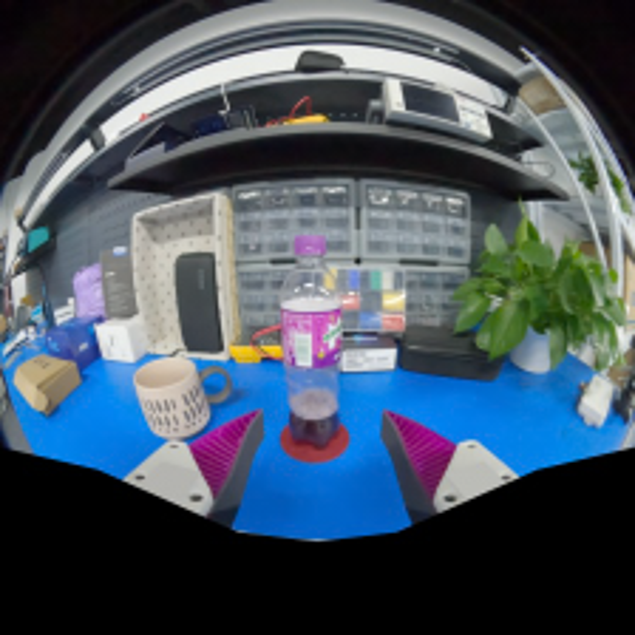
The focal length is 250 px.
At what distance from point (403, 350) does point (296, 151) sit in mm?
465

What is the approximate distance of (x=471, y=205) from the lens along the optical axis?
613 millimetres

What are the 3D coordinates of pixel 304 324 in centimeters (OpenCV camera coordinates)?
(-1.2, 0.7, 21.9)

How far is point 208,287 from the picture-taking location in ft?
1.516

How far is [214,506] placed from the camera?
0.062 m

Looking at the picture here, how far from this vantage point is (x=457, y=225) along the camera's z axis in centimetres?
49.1

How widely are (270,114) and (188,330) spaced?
25.57 inches

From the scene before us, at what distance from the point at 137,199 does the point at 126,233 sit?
138mm

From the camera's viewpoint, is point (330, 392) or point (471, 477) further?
point (330, 392)

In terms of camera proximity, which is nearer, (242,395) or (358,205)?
(242,395)

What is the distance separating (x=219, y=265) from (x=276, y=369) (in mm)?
232

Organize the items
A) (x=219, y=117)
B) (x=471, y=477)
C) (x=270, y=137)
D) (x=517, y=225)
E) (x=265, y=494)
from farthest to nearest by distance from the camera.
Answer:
(x=517, y=225) → (x=219, y=117) → (x=270, y=137) → (x=265, y=494) → (x=471, y=477)

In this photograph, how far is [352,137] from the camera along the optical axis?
353 mm

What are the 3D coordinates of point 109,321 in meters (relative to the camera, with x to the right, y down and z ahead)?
(-0.566, 0.014, 0.485)

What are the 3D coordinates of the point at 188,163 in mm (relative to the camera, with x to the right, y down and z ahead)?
(-284, -336, 406)

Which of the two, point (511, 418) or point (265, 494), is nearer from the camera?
point (265, 494)

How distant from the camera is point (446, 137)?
311mm

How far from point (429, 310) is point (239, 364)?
45.0 centimetres

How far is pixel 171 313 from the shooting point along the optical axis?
0.563m

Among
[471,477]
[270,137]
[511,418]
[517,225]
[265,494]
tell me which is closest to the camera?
[471,477]

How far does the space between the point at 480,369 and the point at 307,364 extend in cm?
34.8

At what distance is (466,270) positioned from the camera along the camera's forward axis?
1.701 ft

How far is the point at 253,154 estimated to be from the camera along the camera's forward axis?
1.442ft
